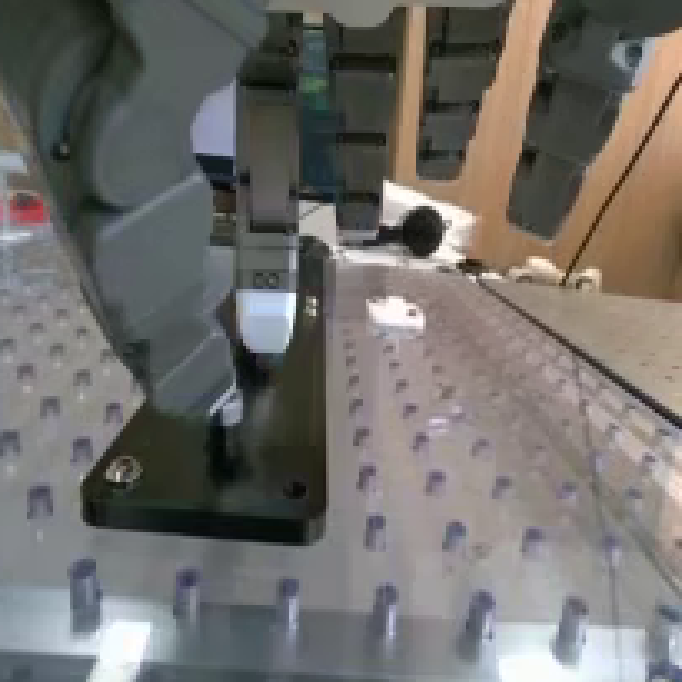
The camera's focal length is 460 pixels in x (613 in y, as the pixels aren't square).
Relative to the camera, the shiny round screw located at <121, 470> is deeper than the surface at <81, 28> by 7.4cm.
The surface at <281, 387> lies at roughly 19.7cm from the camera.
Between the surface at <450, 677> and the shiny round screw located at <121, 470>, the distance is 9.8cm.
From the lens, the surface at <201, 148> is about 116.9cm away.
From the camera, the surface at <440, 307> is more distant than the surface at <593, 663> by 28.7cm.
